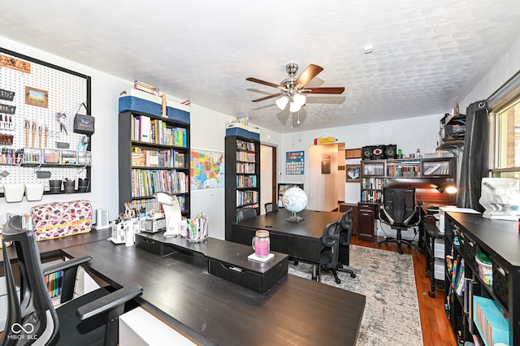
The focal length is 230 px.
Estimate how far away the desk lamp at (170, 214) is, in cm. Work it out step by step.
Edges: (165, 192), (175, 236)
Actual size ≈ 36.7 cm
Apparent size = sqrt((175 - 165)^2 + (236 - 192)^2) = 45 px
Depth = focal length * actual size / apparent size = 230 * 36.7 / 45 = 187.6 cm
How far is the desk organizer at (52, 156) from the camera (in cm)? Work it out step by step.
Edges: (43, 156), (59, 156)
Actual size ≈ 16.1 cm
Apparent size = 59 - 43 = 16 px
Depth = focal length * actual size / apparent size = 230 * 16.1 / 16 = 231.4 cm
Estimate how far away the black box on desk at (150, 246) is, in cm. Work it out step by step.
Edges: (136, 239), (162, 250)
Actual size ≈ 21.8 cm
Apparent size = sqrt((162 - 136)^2 + (250 - 239)^2) = 28 px
Depth = focal length * actual size / apparent size = 230 * 21.8 / 28 = 179.1 cm
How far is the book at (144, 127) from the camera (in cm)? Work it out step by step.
Edges: (144, 116), (144, 142)
Actual size ≈ 32.1 cm
Apparent size = 142 - 116 = 26 px
Depth = focal length * actual size / apparent size = 230 * 32.1 / 26 = 284.0 cm
